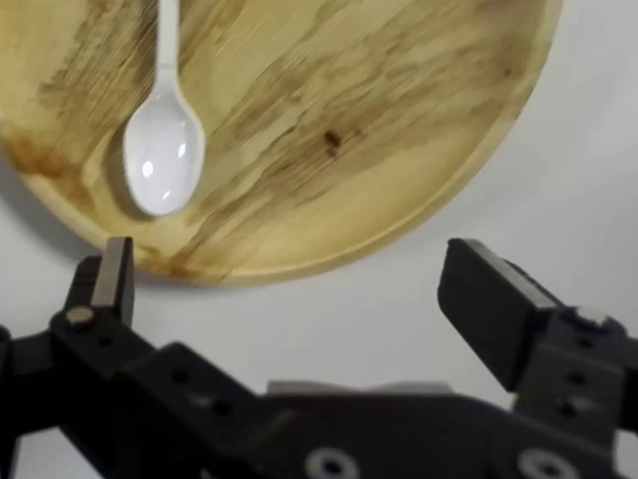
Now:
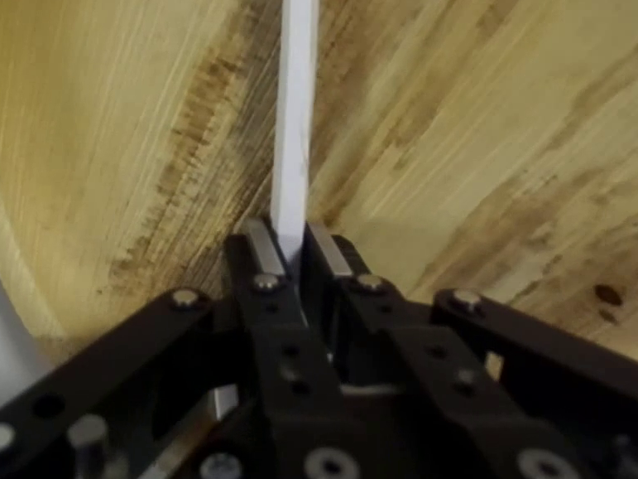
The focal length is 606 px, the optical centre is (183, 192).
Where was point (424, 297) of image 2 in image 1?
[228, 130]
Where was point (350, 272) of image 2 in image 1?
on the gripper
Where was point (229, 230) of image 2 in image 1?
[116, 71]
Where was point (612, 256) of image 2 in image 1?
[334, 113]
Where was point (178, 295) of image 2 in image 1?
on the gripper
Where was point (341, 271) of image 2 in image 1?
on the gripper
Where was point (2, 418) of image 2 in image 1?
on the gripper
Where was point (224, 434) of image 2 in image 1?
on the gripper
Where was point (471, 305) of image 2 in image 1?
on the gripper
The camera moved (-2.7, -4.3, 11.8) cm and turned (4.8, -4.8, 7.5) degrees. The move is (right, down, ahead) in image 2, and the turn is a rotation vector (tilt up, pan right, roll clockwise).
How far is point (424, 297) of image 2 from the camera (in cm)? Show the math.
In image 1: (228, 130)
Lens distortion: small
With the camera's turn undone = (228, 130) rotated by (-4.8, 4.8, -7.5) degrees = (274, 172)
Parallax in x = 274 − 424 = -150 px
Pixels from centre = 274 − 183 = 91 px
Depth = (focal length × move right − pixels from centre × move ahead) ÷ parallax = (606 × (-2.7) − 91 × 11.8) ÷ (-150) = (-1636.2 − 1073.8) ÷ (-150) = -2710 ÷ (-150) = 18.1 cm
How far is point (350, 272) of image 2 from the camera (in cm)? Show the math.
In image 1: it moves with the camera, so can't triangulate
Depth ≈ 13.8 cm
